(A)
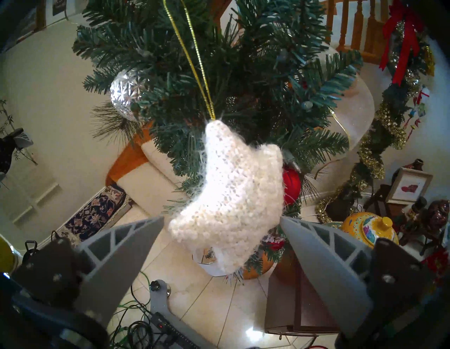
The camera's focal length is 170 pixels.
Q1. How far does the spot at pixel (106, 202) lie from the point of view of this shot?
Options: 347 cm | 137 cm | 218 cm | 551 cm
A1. 137 cm

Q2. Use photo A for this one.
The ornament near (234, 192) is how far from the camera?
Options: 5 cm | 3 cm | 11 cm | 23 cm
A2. 11 cm

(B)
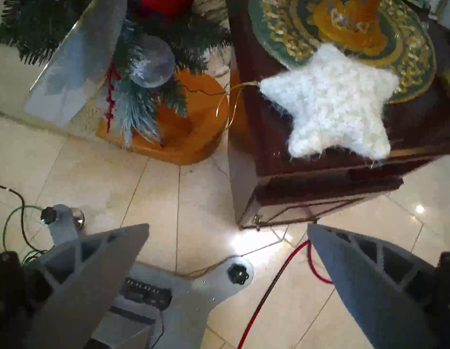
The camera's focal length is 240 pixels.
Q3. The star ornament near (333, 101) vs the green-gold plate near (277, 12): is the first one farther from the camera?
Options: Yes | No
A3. No

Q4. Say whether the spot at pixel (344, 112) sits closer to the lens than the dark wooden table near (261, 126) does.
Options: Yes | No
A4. Yes

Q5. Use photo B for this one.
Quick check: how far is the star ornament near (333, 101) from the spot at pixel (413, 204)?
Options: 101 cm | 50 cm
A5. 101 cm

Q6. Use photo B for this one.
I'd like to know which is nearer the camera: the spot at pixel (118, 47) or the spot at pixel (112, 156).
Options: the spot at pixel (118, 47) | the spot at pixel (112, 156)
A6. the spot at pixel (118, 47)

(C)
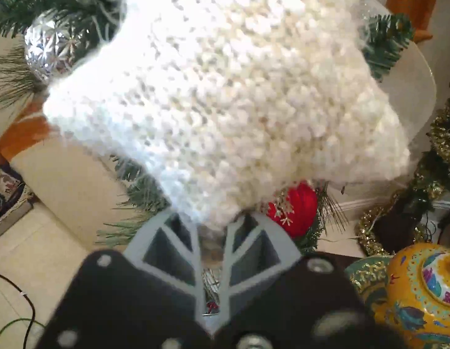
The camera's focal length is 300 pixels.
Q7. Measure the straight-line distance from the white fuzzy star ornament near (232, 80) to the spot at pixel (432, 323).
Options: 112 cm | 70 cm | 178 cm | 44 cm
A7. 44 cm

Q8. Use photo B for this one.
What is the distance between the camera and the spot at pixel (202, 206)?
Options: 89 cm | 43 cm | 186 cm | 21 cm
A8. 89 cm

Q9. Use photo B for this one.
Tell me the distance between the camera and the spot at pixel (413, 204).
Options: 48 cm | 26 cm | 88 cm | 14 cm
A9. 88 cm

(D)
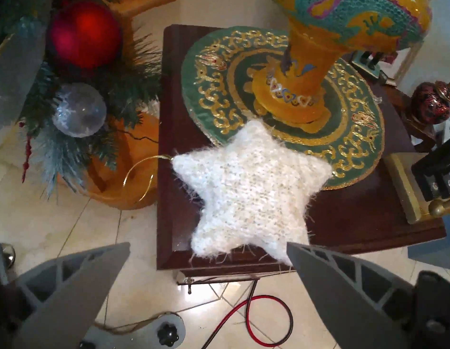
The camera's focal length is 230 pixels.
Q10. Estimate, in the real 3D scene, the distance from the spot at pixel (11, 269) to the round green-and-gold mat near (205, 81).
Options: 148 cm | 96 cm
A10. 96 cm

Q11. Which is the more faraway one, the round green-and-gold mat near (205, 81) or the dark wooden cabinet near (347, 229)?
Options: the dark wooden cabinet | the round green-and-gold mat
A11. the round green-and-gold mat

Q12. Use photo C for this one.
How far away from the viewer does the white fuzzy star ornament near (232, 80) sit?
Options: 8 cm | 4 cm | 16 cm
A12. 8 cm

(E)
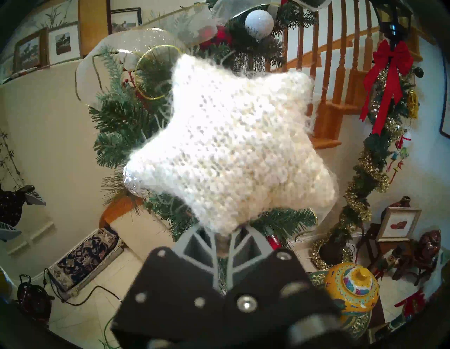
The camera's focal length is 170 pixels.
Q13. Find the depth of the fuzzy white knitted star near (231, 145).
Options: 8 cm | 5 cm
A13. 8 cm

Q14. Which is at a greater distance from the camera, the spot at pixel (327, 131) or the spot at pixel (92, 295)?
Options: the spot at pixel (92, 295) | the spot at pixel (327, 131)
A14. the spot at pixel (92, 295)

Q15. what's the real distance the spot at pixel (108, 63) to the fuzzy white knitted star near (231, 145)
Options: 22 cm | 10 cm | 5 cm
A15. 22 cm

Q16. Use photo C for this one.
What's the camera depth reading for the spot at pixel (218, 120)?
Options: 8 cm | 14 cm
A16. 8 cm

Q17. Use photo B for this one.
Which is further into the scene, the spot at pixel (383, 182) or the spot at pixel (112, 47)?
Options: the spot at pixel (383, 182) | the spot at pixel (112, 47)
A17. the spot at pixel (383, 182)

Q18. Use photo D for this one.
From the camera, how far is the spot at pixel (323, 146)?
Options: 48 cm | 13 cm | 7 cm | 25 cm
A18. 25 cm

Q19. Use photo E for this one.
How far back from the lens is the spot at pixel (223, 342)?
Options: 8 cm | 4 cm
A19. 4 cm

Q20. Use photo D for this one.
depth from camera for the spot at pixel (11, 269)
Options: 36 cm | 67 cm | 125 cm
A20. 67 cm

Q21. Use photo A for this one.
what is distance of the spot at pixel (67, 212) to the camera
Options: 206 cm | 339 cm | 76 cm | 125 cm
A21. 125 cm

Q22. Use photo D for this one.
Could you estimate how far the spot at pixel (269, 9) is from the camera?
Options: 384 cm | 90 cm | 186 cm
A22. 90 cm

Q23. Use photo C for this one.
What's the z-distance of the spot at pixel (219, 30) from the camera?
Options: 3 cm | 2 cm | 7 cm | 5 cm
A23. 7 cm

